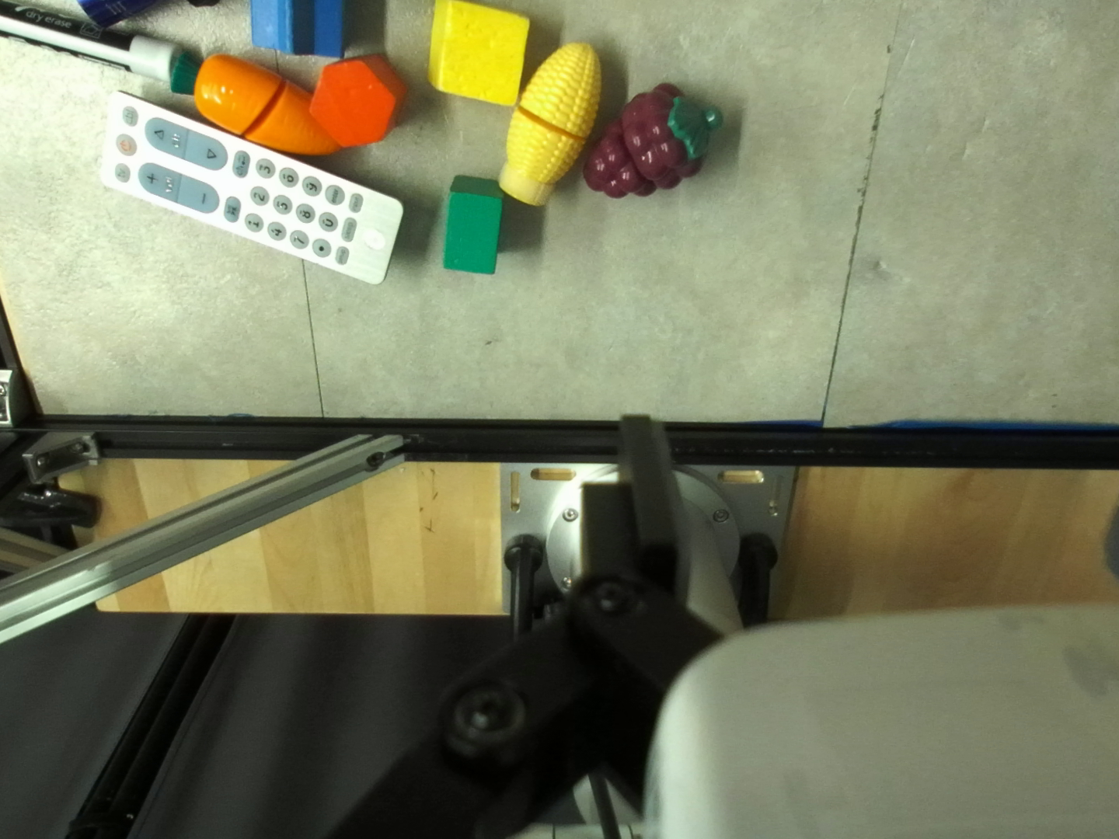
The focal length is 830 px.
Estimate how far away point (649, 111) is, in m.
0.387
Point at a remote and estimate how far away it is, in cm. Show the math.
Pixel: (188, 167)
Endpoints: (107, 136), (393, 245)
Size in the image = sqrt((393 - 107)^2 + (245 - 136)^2) = 306 px
Real size: about 14.9 cm
Distance = focal length * real size / size in the image = 830 * 14.9 / 306 = 40.4 cm
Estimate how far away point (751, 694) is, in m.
0.075
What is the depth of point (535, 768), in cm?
9.8
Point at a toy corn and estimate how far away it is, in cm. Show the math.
Pixel: (551, 123)
Endpoints: (517, 198), (588, 44)
Size in the image = sqrt((588 - 517)^2 + (198 - 44)^2) = 170 px
Real size: about 7.8 cm
Distance = focal length * real size / size in the image = 830 * 7.8 / 170 = 38.1 cm
